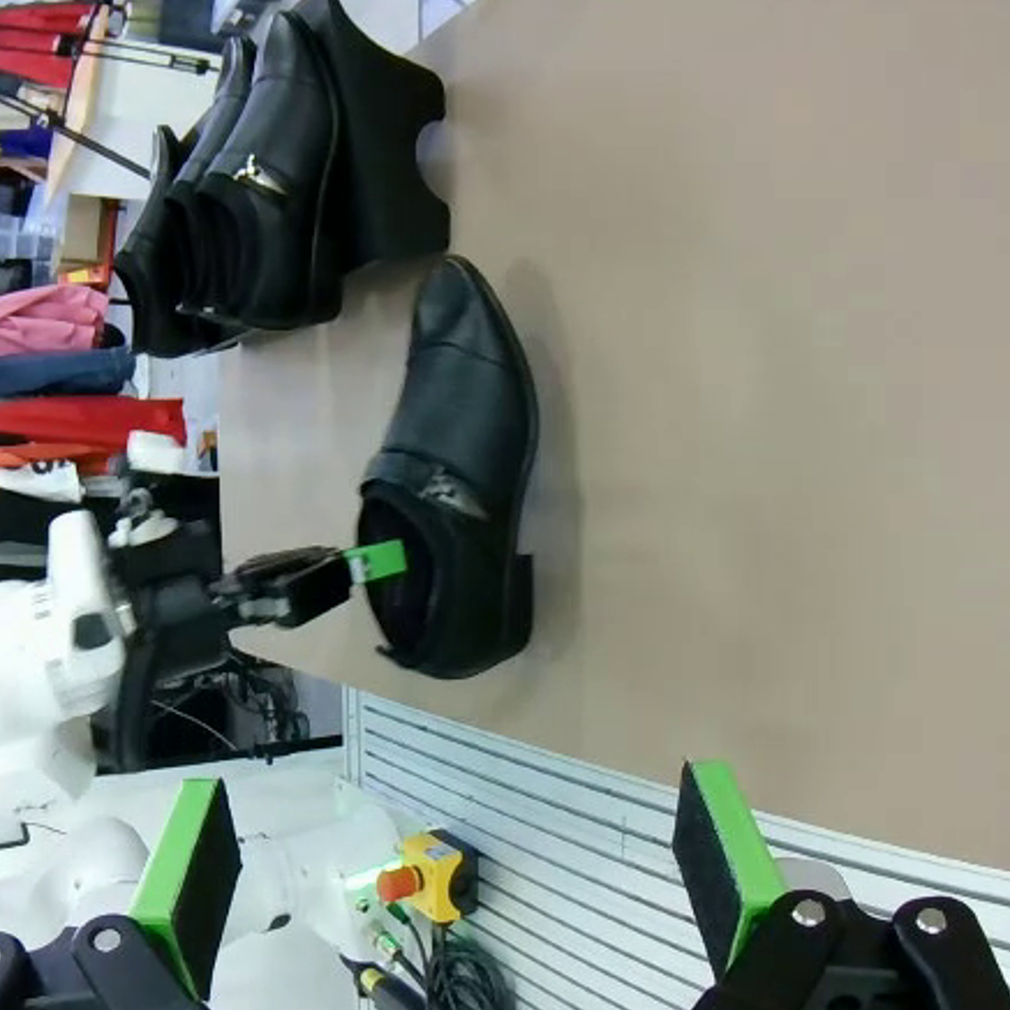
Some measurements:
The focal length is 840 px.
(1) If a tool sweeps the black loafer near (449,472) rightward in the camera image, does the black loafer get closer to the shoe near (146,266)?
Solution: No
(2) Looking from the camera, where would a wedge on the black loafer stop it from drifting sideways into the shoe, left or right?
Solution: Left
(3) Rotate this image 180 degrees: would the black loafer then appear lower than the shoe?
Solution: No
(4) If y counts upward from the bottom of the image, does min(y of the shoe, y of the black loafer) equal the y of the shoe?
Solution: No
